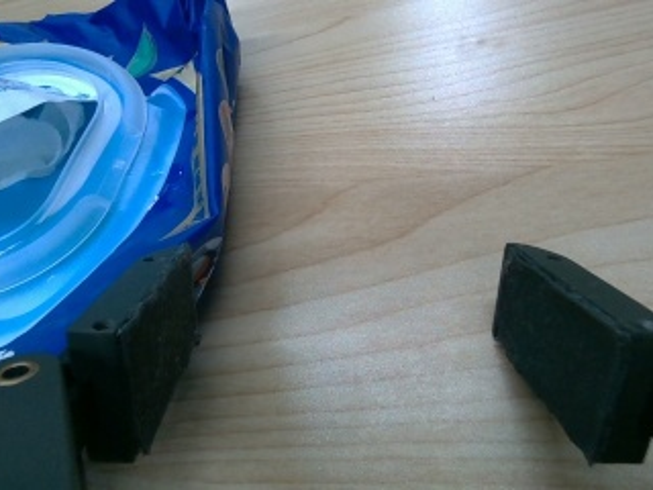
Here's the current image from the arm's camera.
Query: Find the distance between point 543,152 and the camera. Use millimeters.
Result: Roughly 132 millimeters.
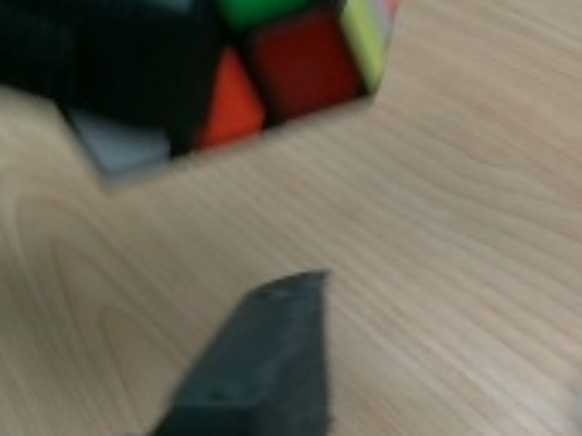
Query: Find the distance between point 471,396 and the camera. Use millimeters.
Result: Roughly 181 millimeters.
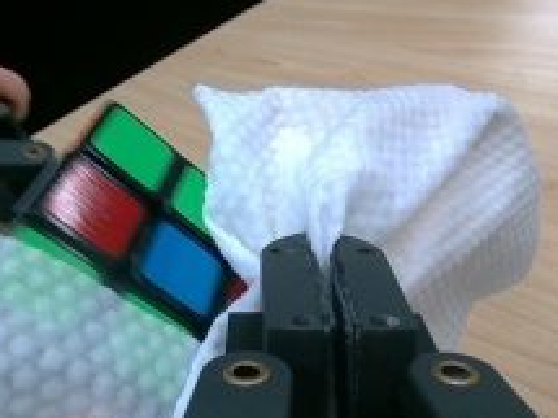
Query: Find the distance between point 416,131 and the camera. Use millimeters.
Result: Roughly 125 millimeters.
